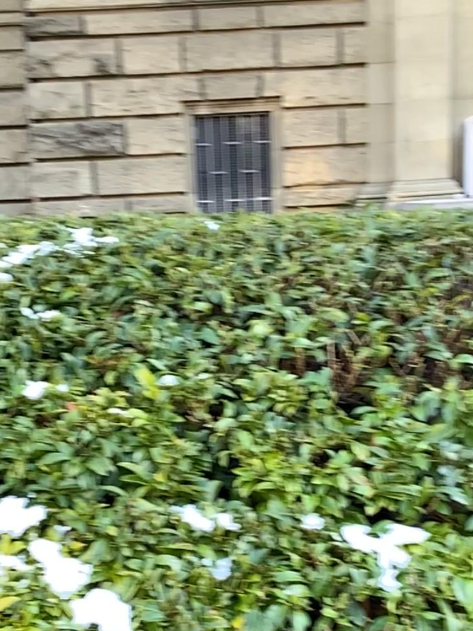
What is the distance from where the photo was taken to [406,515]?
7.41 ft

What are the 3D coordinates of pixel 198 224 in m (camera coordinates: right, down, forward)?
(-0.13, -0.30, 3.48)

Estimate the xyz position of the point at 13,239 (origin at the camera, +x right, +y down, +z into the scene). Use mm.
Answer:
(-732, -248, 3391)

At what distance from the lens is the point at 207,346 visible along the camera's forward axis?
2.74 m

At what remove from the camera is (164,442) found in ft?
7.88

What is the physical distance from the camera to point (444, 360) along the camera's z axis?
2703 mm

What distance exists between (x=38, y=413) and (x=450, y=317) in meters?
1.13

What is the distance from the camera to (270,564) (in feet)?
6.98

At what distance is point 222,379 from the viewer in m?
2.64

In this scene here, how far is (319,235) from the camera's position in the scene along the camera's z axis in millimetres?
3303

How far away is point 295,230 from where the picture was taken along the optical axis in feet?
11.0

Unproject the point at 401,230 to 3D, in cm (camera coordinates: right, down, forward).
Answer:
(52, -27, 331)

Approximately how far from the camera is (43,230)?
11.5ft
